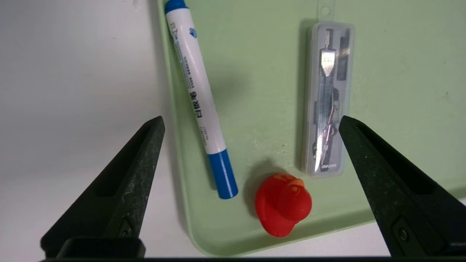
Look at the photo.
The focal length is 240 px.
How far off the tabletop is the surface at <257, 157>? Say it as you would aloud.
zero centimetres

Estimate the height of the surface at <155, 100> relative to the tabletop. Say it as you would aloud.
zero centimetres

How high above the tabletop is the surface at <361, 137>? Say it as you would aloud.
ten centimetres

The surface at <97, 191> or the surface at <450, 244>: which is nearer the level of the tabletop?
the surface at <97, 191>

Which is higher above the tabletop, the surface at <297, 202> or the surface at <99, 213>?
the surface at <99, 213>

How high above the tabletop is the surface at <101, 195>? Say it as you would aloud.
eleven centimetres

